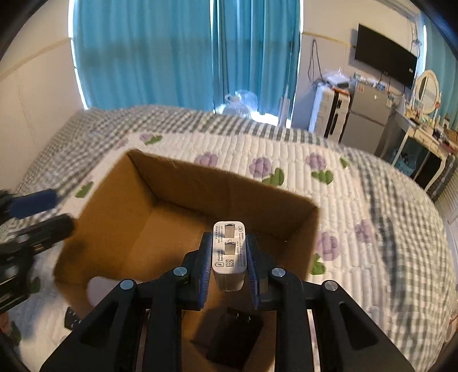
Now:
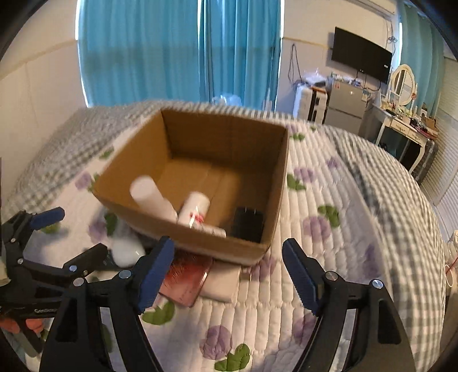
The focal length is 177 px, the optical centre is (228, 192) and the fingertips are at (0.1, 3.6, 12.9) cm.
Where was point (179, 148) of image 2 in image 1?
[162, 196]
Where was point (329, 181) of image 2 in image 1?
[353, 263]
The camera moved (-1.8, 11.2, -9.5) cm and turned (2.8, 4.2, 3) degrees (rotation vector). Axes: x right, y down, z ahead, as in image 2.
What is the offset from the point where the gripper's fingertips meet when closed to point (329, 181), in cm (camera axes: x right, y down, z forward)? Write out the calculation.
In image 1: (353, 263)
Lens distortion: too large to triangulate
Depth by eye ≈ 28.4 cm
Right of the camera ≈ 18.2 cm
Down from the camera ≈ -1.9 cm
From the fingertips = (right, down, depth) - fingertips = (18.2, -1.9, 28.4) - (0.1, 3.6, 12.9) = (18.1, -5.5, 15.5) cm
Between the fingers? no
